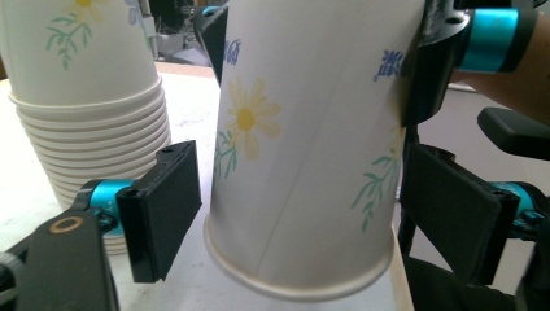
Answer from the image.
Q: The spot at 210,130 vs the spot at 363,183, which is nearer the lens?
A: the spot at 363,183
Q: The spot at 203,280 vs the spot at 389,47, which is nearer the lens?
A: the spot at 389,47
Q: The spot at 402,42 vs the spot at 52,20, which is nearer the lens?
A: the spot at 402,42
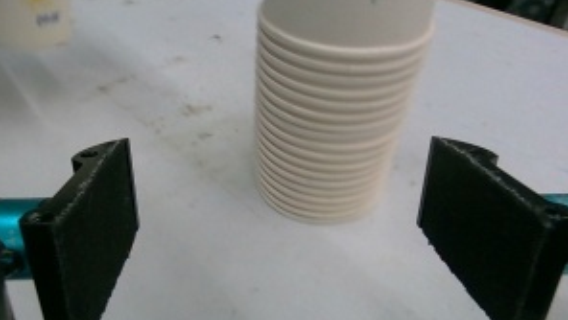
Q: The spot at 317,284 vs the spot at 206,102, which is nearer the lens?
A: the spot at 317,284
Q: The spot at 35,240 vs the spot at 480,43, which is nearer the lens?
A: the spot at 35,240
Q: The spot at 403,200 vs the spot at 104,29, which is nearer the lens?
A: the spot at 403,200
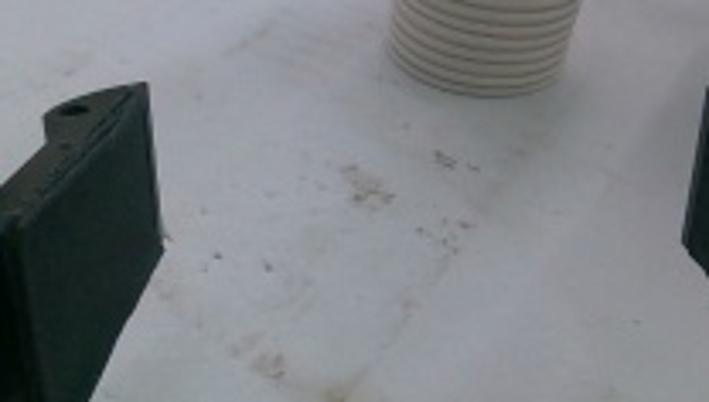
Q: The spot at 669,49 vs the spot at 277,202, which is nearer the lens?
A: the spot at 277,202
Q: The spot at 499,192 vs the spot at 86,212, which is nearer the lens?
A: the spot at 86,212
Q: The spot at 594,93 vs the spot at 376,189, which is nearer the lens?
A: the spot at 376,189
